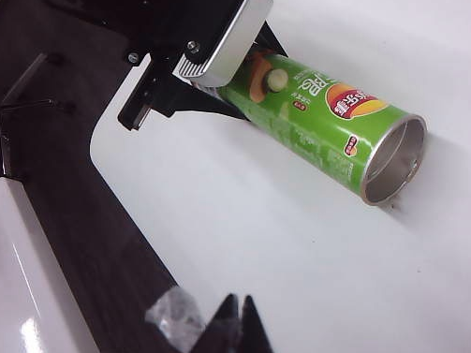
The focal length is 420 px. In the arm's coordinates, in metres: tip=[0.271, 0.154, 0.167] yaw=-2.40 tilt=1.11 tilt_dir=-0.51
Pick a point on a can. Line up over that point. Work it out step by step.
Can: at (363, 141)
Spot straight below the gripper: (458, 337)
Offset right in the picture ≈ -0.015 m
Offset up in the picture ≈ 0.098 m
Picture right, in the arm's axes = (cos(yaw), sin(yaw)) = (cos(-2.40), sin(-2.40)) = (-0.737, -0.675)
Picture up, in the arm's axes = (-sin(yaw), cos(yaw)) = (0.675, -0.737)
Move = offset right × picture right + offset up × picture up = -0.015 × (-0.737, -0.675) + 0.098 × (0.675, -0.737) = (0.077, -0.062) m
Target = tip + move = (0.271, 0.154) + (0.077, -0.062) = (0.348, 0.092) m
Distance to move = √(0.077² + (-0.062)²) = 0.099 m
Already lined up (within 0.02 m)? 0.099 ≥ 0.02, so no
